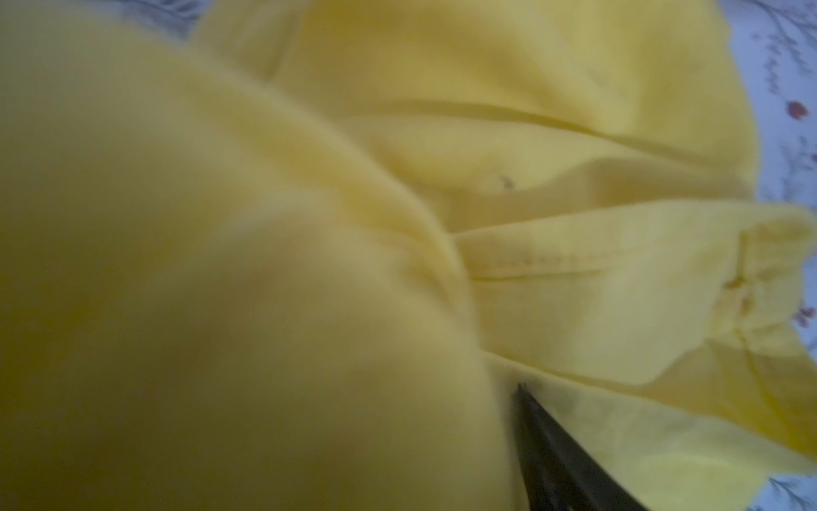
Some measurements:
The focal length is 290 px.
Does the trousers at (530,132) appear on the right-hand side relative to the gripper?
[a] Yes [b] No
a

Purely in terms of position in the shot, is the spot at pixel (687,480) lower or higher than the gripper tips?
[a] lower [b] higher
a

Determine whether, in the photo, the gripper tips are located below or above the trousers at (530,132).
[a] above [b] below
b

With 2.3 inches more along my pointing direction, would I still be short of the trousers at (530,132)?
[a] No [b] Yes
a

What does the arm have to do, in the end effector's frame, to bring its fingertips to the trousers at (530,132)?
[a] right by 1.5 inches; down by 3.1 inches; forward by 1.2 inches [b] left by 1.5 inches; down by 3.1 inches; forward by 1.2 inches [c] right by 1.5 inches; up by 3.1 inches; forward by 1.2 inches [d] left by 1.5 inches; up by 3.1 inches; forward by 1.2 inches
c

